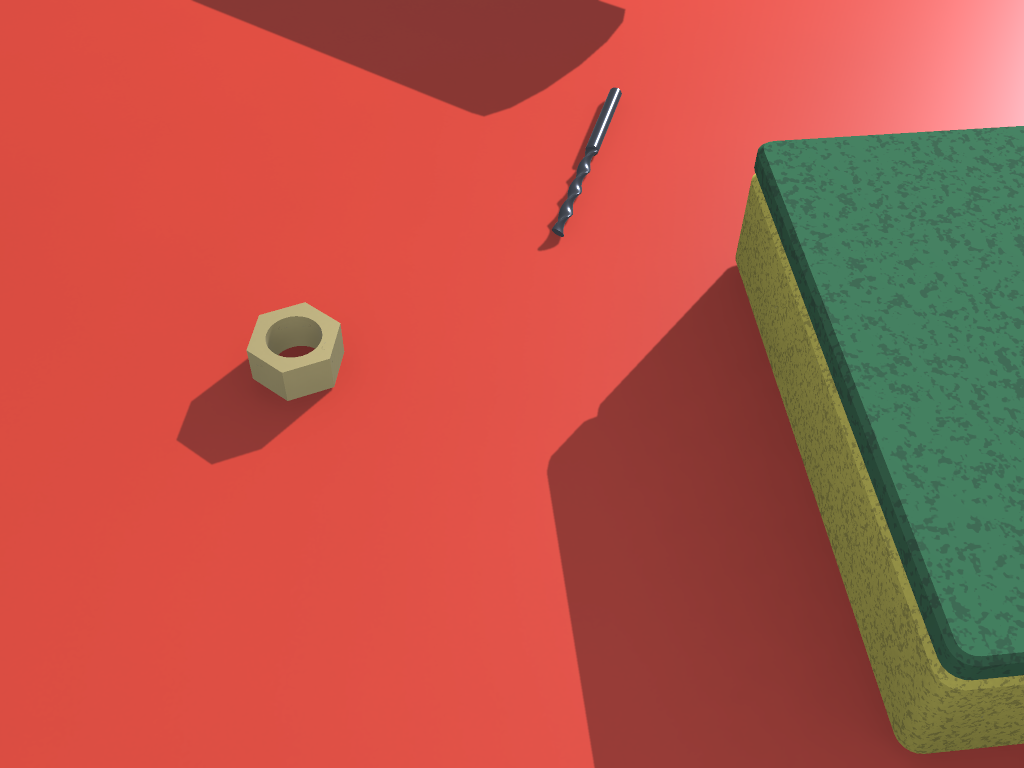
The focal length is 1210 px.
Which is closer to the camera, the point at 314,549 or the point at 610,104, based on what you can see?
the point at 314,549

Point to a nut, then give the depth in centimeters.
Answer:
[293,334], 23.8 centimeters

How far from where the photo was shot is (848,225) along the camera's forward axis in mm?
220

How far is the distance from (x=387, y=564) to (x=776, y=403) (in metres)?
0.08

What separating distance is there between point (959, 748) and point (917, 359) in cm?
6.1

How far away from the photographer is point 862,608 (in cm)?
19.6

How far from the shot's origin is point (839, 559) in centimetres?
20.5

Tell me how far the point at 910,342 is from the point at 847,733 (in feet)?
0.21

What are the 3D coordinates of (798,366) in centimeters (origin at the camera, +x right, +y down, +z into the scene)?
(5.2, -0.3, 21.9)

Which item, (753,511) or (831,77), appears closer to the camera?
(753,511)

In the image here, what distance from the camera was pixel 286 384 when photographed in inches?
8.95

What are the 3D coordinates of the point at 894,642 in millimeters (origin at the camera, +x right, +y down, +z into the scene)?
(58, 39, 184)

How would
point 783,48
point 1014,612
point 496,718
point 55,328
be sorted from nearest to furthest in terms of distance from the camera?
point 1014,612, point 496,718, point 55,328, point 783,48

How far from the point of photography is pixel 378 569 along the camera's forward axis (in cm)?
20.7

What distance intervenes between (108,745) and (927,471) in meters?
0.13

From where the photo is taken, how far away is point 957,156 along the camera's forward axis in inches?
9.17

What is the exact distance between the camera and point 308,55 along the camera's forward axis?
0.30m

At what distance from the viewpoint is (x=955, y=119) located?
0.956 feet
